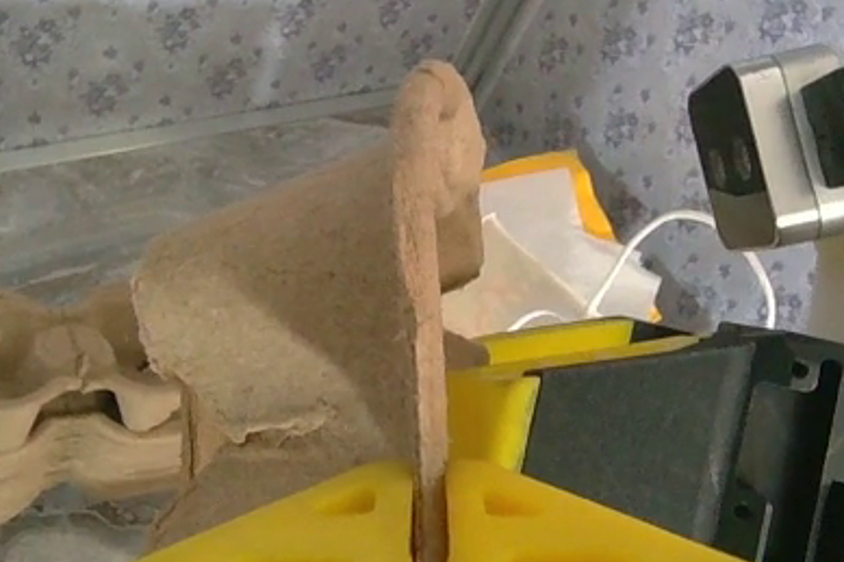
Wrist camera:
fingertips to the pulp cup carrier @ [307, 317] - 29 mm
